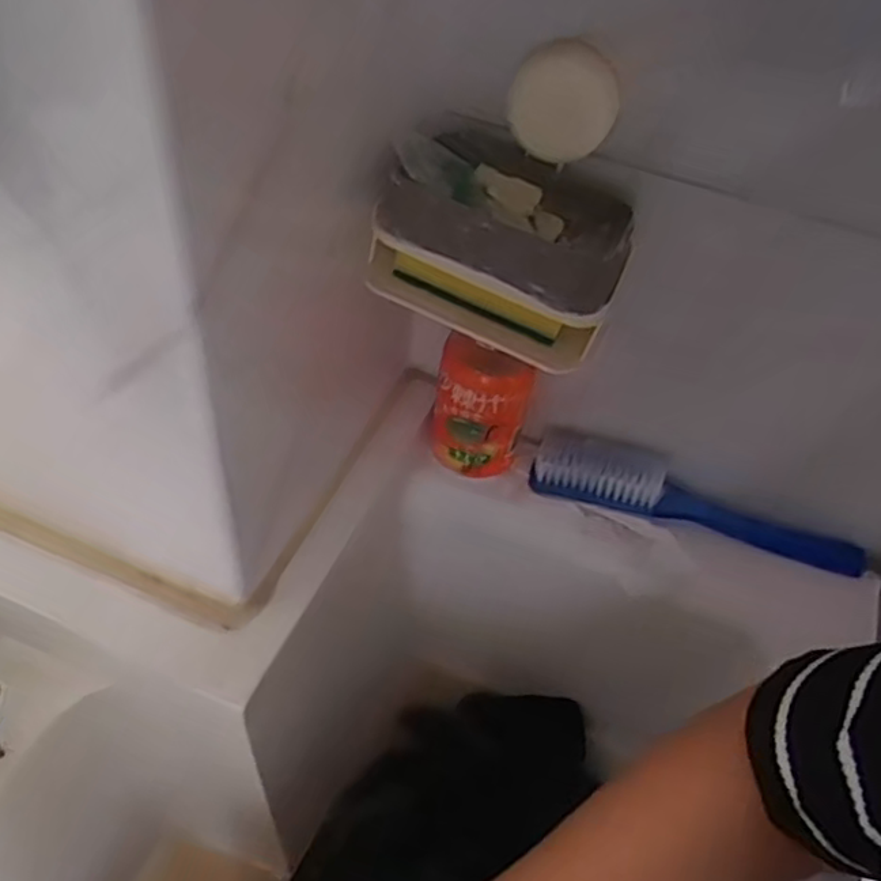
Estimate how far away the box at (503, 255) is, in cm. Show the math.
Opposite edges: (382, 187), (614, 294)
Physical span ≈ 13.5 cm
Span in the image = √((614 − 382)² + (294 − 187)²) = 255 px
Focal length ≈ 810 px
Depth = focal length × physical span / span in the image = 810 × 13.5 / 255 = 42.9 cm
